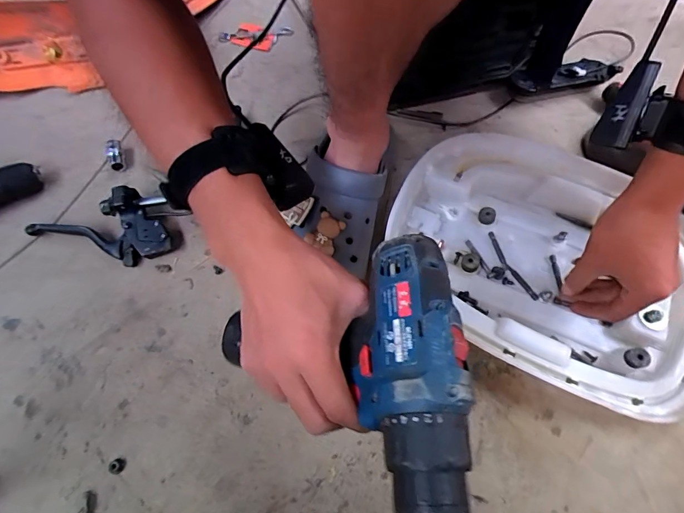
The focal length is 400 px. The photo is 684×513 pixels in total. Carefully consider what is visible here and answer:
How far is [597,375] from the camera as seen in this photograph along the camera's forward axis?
1.278ft

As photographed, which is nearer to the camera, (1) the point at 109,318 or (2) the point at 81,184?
(1) the point at 109,318

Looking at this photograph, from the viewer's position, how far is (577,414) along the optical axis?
396mm

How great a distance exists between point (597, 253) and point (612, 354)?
137mm

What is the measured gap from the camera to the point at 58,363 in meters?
0.41

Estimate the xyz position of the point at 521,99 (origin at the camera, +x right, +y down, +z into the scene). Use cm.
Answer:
(25.9, -22.7, 57.2)

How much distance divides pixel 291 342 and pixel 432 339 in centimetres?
8.0

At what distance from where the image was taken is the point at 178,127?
0.825ft

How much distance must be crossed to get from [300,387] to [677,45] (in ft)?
2.74

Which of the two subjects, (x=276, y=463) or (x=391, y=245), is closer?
(x=391, y=245)

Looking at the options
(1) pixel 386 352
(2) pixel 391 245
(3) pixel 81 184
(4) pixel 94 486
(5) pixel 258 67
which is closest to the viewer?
(1) pixel 386 352

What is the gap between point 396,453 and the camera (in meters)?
0.20

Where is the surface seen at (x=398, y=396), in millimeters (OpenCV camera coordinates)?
(30, 74, 211)

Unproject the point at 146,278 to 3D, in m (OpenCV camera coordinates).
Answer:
(-0.223, 0.025, 0.456)

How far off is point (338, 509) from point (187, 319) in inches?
9.48

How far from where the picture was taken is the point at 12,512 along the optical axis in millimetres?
348

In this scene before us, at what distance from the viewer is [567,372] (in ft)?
1.28

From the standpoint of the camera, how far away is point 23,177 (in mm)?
482

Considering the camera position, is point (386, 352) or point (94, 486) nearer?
point (386, 352)

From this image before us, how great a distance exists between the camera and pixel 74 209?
498mm

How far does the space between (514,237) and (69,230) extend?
0.53 m

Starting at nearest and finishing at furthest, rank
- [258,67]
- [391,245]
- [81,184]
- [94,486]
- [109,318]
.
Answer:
[391,245]
[94,486]
[109,318]
[81,184]
[258,67]

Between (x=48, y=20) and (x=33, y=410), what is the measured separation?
0.58 meters
